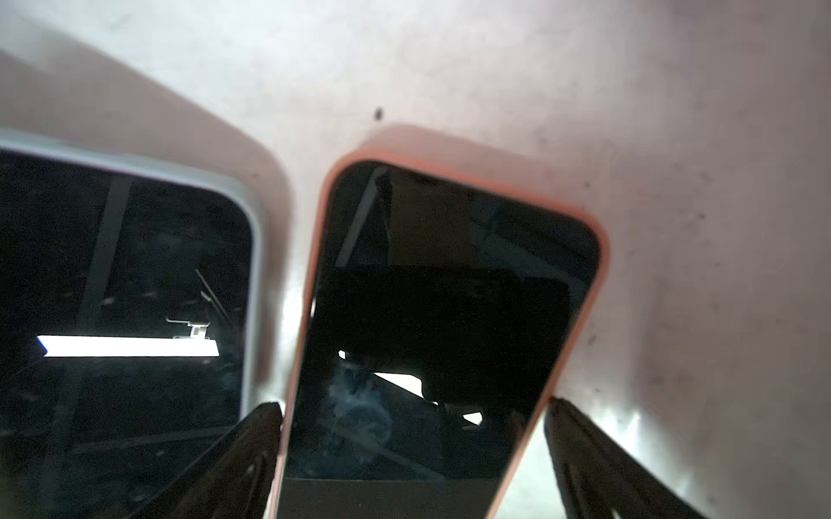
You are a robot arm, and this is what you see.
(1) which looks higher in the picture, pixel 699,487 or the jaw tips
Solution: The jaw tips
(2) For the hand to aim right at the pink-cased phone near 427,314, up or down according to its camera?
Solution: Up
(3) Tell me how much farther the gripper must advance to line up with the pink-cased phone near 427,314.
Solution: 9mm
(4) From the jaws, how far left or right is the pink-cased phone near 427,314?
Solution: Right 5mm
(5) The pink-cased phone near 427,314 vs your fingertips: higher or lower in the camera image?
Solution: Higher
